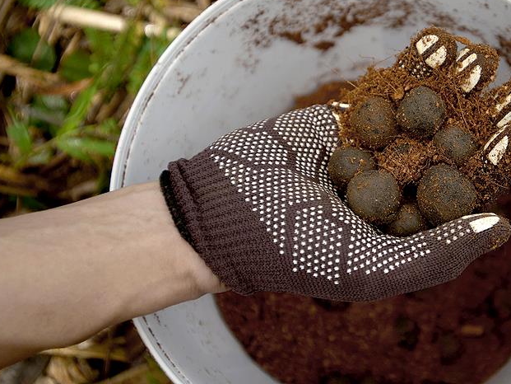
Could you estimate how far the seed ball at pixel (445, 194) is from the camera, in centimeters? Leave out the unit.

42

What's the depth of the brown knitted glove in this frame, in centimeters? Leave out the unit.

42

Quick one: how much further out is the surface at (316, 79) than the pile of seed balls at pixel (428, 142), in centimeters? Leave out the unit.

10

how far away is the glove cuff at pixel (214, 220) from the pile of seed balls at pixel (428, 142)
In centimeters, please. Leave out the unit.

13

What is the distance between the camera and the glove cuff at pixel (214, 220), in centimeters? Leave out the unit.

42

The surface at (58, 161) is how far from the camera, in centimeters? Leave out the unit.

55

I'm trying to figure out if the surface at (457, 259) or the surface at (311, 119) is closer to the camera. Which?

surface at (457, 259)

